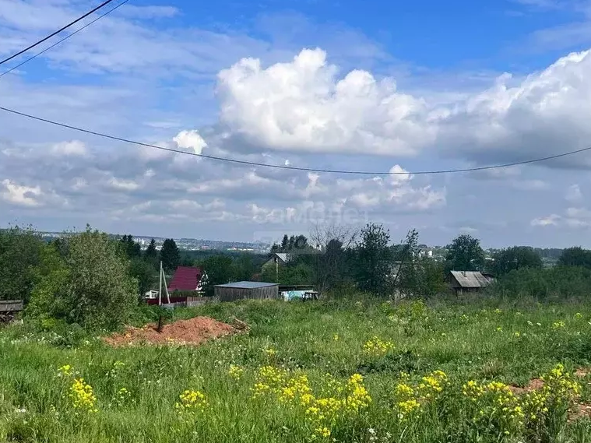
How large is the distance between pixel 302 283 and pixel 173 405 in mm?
58076

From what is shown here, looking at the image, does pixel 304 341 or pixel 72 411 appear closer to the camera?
pixel 72 411

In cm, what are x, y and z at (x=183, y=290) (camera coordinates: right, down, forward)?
(-1112, 690, 6819)

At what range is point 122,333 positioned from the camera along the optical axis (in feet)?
64.6

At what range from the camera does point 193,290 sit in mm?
66651

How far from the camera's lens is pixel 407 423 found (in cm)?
608

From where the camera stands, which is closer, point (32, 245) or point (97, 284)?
point (97, 284)

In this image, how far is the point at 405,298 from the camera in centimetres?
3252

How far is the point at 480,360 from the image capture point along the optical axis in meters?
11.6

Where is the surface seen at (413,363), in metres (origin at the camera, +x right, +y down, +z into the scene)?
(1.97, 2.39, 11.40)

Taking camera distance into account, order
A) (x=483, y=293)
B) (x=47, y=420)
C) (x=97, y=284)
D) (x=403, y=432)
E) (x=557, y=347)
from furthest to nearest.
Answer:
(x=483, y=293) → (x=97, y=284) → (x=557, y=347) → (x=47, y=420) → (x=403, y=432)

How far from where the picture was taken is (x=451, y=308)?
2332cm

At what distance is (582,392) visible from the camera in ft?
27.5

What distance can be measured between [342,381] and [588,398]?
10.1ft

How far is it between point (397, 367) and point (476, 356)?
186cm

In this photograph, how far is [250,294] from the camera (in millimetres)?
45326

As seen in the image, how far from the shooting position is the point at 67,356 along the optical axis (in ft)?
39.1

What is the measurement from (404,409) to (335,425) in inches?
25.0

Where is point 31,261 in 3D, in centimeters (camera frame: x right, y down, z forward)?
(-1955, 301, 5123)

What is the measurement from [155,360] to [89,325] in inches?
357

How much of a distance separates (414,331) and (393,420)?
1145cm

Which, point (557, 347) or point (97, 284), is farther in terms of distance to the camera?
point (97, 284)

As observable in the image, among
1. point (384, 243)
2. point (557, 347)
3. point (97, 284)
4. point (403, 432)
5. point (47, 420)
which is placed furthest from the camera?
point (384, 243)
